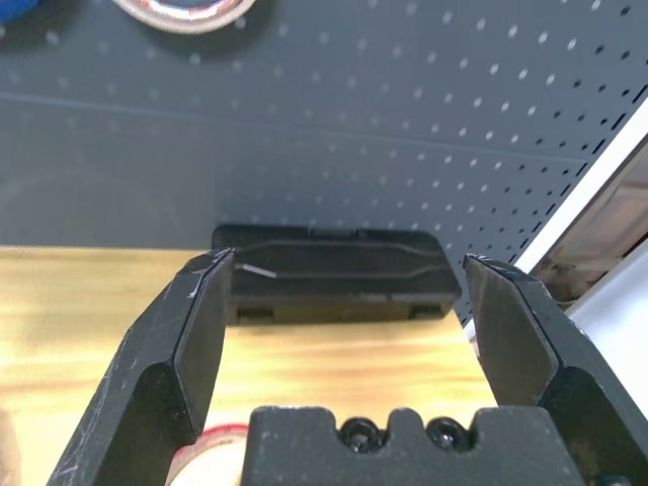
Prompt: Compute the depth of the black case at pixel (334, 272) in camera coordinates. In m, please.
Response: 0.318 m

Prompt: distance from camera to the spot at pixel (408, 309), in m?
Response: 0.339 m

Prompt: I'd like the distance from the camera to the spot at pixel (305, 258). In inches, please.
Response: 12.7 in

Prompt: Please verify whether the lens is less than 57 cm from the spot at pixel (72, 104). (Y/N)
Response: Y

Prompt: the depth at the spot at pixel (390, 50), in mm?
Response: 260 mm

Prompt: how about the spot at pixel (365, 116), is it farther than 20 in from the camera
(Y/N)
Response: N

